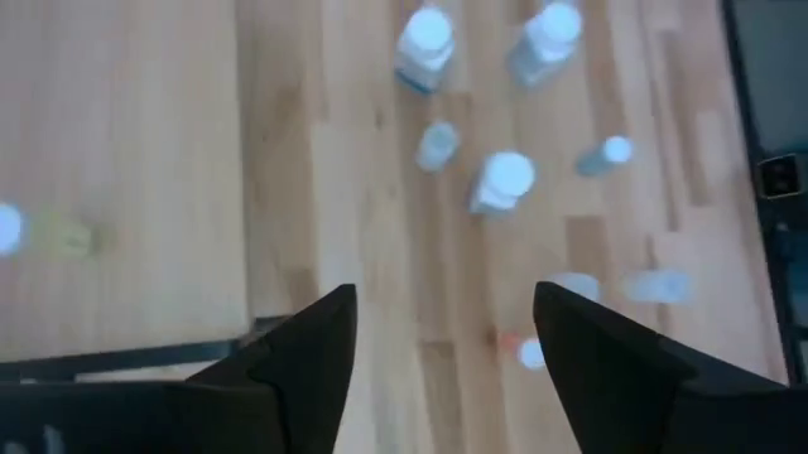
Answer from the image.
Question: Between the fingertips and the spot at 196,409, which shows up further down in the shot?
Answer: In the shot, the spot at 196,409 appears further down.

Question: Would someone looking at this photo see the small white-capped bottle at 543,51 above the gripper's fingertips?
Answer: Yes.

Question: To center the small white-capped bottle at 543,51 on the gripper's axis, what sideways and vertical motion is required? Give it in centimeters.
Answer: The in-plane displacement from the gripper axis to the small white-capped bottle at 543,51 amounts to 12.0 centimeters to the right and 8.5 centimeters up.

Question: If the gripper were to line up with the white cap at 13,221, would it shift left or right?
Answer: From what I can see, left.

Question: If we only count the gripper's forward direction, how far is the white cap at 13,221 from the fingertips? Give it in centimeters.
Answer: 8.6 centimeters.

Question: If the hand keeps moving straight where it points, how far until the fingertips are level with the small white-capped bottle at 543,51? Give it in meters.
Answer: I'd say 0.334 meters.

